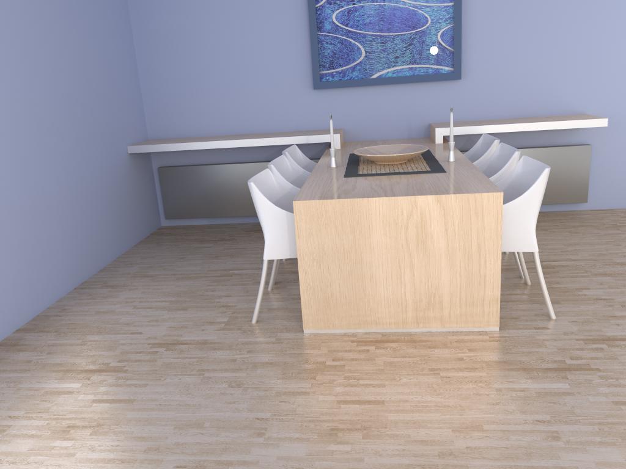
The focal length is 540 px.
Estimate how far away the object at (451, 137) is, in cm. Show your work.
Edges: (451, 106), (451, 161)
True size ≈ 34.8 cm
Size in the image = 161 - 106 = 55 px
Distance = focal length * true size / size in the image = 540 * 34.8 / 55 = 341.7 cm
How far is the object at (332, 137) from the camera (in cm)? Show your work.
Edges: (331, 114), (332, 167)
True size ≈ 34.4 cm
Size in the image = sqrt((332 - 331)^2 + (167 - 114)^2) = 53 px
Distance = focal length * true size / size in the image = 540 * 34.4 / 53 = 350.5 cm
